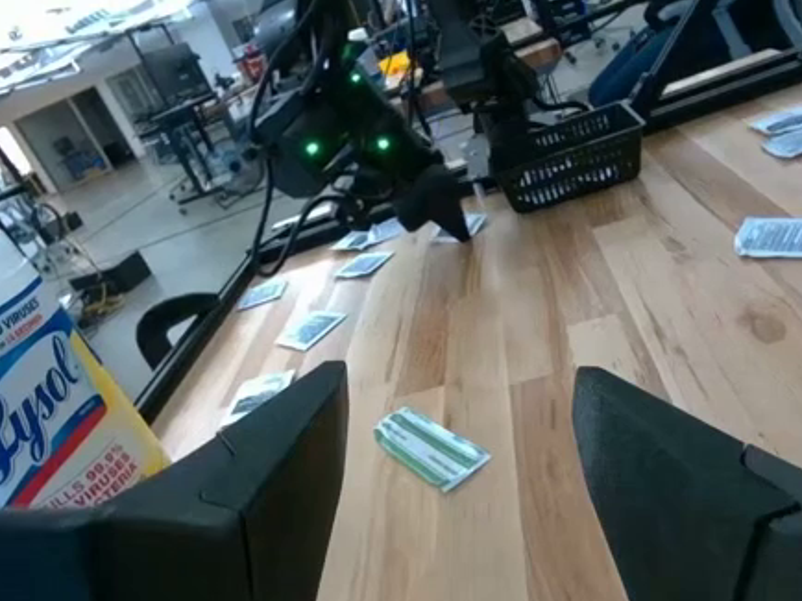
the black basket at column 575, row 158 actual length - 151mm
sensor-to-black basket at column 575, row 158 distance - 631mm
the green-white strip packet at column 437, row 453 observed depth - 360mm
